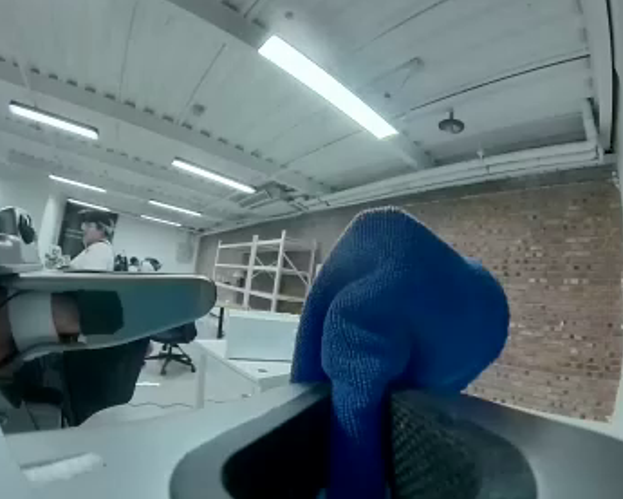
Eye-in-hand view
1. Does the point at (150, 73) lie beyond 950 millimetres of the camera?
yes
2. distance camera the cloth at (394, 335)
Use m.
Around 0.091 metres.
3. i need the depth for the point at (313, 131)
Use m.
2.741 metres from the camera.
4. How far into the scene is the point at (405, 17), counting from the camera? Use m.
1.231 metres from the camera.
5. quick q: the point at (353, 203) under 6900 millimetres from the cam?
yes
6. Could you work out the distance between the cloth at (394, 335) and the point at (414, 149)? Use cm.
Looks like 285.1 centimetres.
